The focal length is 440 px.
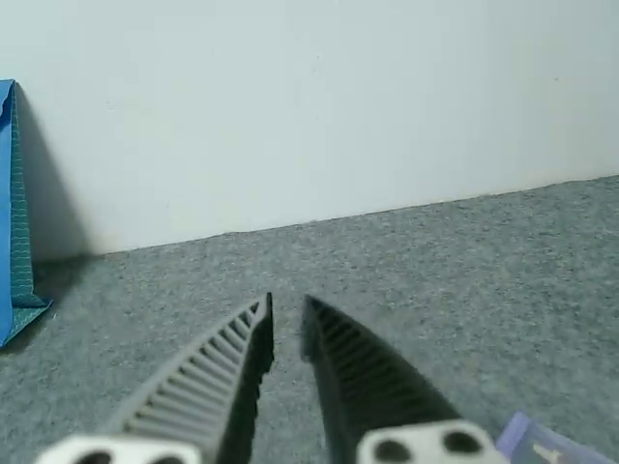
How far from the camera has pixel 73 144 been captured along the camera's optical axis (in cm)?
47.9

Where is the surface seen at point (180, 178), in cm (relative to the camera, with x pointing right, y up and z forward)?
(-14.8, 6.3, 50.9)

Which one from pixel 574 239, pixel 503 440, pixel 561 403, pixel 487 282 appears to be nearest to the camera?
pixel 503 440

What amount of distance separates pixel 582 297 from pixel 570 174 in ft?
0.741

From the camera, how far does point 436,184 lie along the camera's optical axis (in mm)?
538

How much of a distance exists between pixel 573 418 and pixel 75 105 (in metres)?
0.519

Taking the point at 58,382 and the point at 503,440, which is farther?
the point at 58,382

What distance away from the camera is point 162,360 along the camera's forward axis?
38.4 centimetres

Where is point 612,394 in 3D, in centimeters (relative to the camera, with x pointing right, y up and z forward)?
(21.0, -11.2, 30.0)

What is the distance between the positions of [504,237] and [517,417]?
23.3 cm

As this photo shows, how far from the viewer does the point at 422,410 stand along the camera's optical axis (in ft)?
0.277

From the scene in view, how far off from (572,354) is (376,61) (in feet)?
1.072

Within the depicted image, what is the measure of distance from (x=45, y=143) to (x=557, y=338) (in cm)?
53.0

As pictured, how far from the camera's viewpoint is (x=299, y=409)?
32.3 centimetres

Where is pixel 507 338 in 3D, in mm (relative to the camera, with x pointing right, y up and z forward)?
(161, -86, 353)

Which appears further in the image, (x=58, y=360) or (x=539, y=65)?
(x=539, y=65)

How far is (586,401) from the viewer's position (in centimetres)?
29.8

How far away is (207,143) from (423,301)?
287 millimetres

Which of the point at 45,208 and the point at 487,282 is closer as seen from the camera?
the point at 487,282

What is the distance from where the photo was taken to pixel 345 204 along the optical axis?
1.779 ft

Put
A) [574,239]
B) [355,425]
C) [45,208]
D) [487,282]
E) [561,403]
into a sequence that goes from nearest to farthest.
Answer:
[355,425], [561,403], [487,282], [574,239], [45,208]

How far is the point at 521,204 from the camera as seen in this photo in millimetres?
519

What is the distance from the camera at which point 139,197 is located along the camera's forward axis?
1.697 feet
